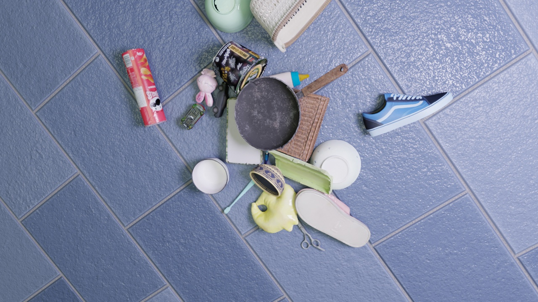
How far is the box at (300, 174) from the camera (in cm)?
111.5
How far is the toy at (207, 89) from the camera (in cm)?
116.6
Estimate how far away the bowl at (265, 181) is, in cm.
115.5
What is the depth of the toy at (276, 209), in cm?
120.4
